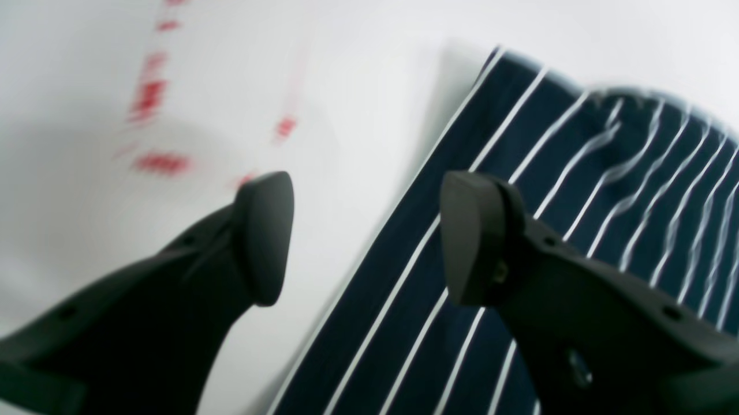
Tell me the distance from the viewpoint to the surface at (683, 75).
around 0.260 m
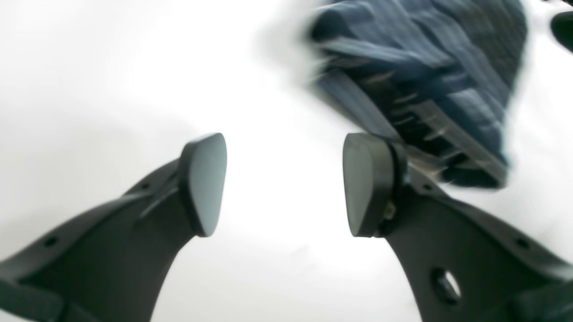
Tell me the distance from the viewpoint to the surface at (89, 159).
around 0.199 m
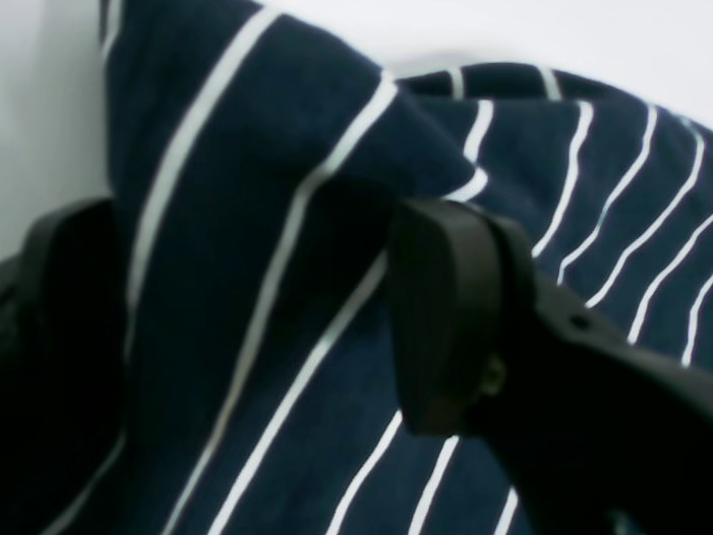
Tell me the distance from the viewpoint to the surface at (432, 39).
around 0.169 m
